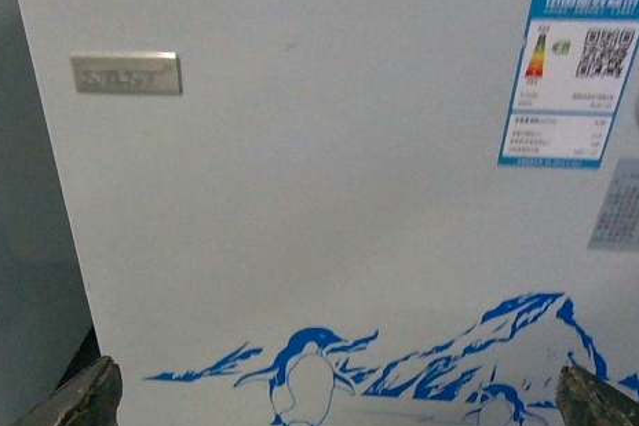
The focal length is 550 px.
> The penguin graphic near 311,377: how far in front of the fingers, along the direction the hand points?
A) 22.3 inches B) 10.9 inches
B)
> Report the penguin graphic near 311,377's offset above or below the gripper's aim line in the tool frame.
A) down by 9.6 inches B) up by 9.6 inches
A)
